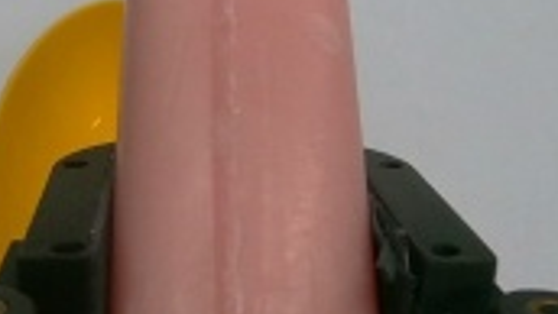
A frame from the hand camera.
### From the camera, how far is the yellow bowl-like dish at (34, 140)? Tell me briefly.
It's about 0.15 m away.

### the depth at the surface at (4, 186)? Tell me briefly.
Depth: 0.14 m.

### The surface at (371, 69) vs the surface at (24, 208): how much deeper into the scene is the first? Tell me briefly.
I'd say 0.08 m.

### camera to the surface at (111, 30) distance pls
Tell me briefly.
Approximately 0.16 m.

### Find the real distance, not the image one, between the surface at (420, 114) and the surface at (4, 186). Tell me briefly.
About 0.13 m apart.

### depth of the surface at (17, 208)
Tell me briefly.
Approximately 0.14 m.

